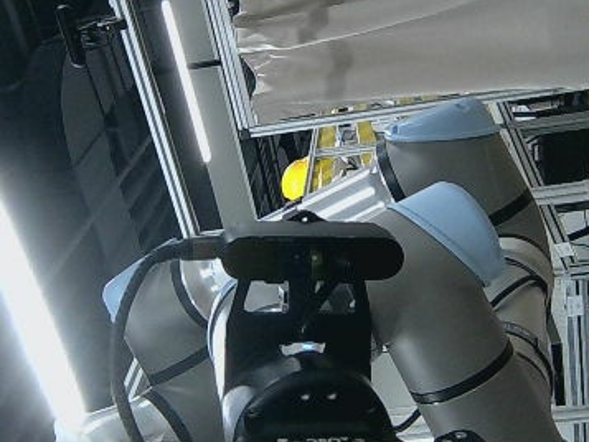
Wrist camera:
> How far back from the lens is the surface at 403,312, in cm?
around 42.3 centimetres
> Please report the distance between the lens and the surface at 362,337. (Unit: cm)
around 38.7 centimetres
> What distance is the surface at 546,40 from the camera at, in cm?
around 189.3 centimetres
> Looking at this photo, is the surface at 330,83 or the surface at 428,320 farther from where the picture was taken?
the surface at 330,83
